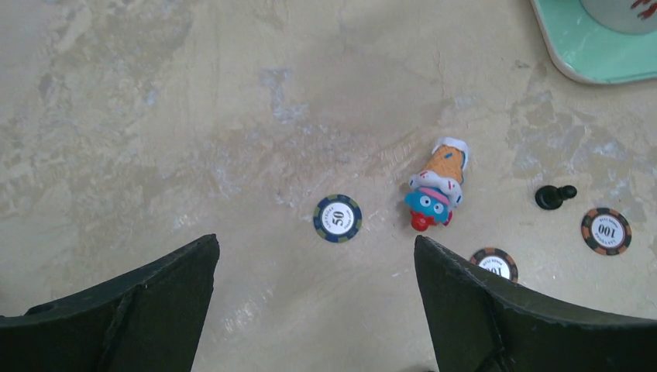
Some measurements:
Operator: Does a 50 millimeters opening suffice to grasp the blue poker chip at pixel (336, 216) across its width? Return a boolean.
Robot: true
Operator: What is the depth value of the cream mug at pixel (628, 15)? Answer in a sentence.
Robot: It's about 306 millimeters away.
